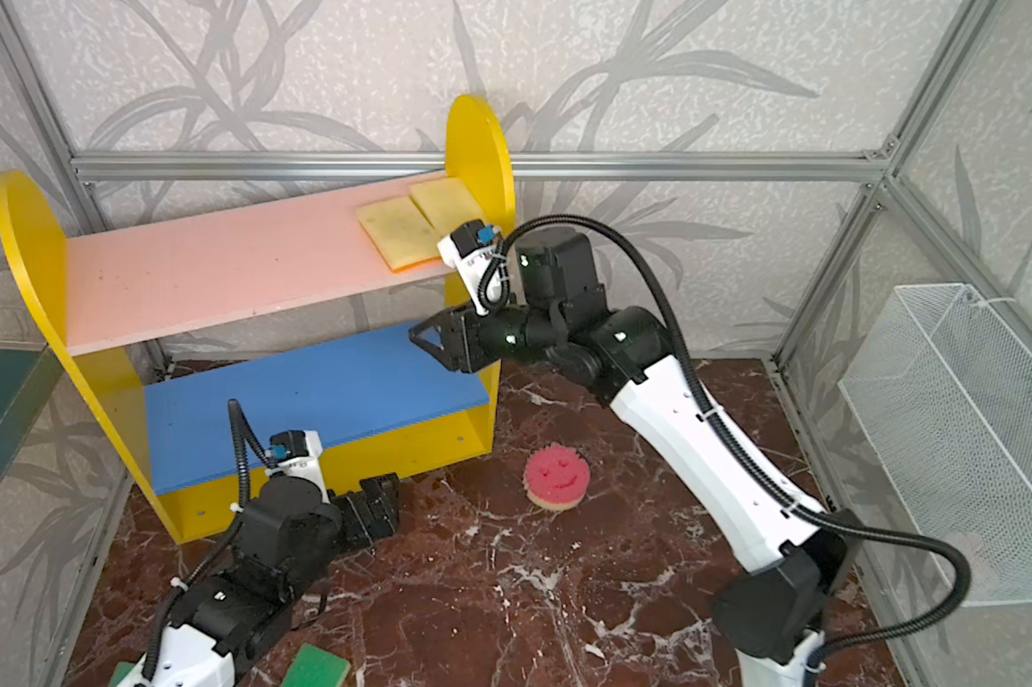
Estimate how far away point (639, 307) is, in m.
0.587
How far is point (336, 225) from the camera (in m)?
0.810
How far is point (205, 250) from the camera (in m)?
0.789
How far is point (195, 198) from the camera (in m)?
1.024
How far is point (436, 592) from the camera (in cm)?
94.2
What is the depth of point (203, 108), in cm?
91.8
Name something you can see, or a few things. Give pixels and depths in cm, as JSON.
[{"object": "aluminium enclosure frame", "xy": [184, 167], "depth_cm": 95.4}]
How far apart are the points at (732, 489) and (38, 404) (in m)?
0.727
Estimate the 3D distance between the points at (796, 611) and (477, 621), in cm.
48.4
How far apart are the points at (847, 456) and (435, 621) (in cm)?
76.0
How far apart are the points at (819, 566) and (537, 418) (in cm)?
62.7
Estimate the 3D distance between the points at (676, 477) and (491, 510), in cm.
31.1
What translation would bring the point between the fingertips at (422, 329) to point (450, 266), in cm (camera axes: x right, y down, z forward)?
3.2, -5.4, -7.9
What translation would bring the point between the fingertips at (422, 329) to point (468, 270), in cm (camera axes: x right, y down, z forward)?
5.0, -5.0, -8.5
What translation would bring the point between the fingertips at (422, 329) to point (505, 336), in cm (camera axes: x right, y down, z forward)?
8.7, 2.0, -10.0
